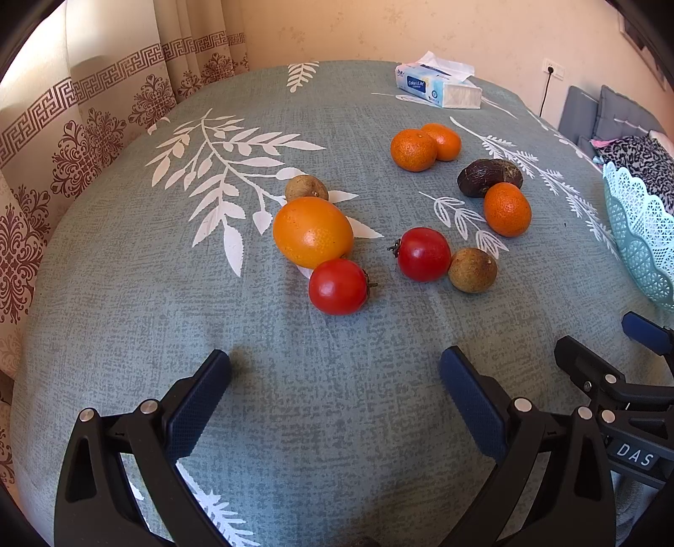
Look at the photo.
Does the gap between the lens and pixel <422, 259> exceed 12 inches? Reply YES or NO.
NO

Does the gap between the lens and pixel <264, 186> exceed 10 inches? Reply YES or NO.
NO

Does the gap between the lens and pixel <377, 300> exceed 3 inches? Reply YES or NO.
YES

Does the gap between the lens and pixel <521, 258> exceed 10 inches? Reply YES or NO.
NO

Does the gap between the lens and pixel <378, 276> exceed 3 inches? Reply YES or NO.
YES

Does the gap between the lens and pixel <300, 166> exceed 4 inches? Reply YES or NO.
YES

